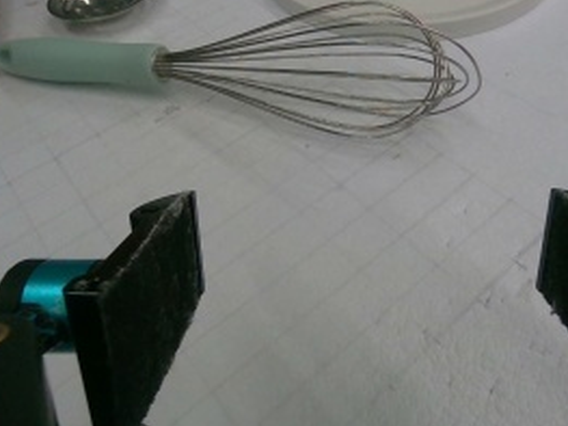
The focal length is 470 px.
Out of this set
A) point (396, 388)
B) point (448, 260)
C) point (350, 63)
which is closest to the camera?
point (396, 388)

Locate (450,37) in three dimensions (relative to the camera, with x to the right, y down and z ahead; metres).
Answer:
(0.099, -0.104, 0.269)

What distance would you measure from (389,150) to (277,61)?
0.098m

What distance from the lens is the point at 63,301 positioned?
0.243ft

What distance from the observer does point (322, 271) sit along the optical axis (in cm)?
18.9

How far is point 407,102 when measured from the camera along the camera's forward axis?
24.2cm

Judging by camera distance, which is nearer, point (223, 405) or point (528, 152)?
point (223, 405)

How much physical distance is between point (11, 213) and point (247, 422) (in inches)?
6.06

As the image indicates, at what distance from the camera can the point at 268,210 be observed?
0.212m

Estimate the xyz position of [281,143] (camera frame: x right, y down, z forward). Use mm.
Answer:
(-1, -35, 236)

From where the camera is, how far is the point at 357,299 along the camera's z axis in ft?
0.590

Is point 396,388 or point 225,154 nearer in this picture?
point 396,388

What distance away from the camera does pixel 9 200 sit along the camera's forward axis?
0.238m

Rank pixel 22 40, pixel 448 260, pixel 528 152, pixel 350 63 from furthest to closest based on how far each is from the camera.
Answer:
pixel 22 40
pixel 350 63
pixel 528 152
pixel 448 260

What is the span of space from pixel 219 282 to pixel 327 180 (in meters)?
0.067

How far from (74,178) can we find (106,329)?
0.194 metres

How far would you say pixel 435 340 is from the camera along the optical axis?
16.6cm

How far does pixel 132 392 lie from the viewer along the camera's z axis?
0.243ft

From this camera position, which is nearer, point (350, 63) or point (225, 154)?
point (225, 154)

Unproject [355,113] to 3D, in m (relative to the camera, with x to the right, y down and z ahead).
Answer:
(0.038, -0.052, 0.242)

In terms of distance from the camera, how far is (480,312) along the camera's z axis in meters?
0.169

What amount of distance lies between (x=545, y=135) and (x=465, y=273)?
9.0cm

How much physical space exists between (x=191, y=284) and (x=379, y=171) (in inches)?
5.41
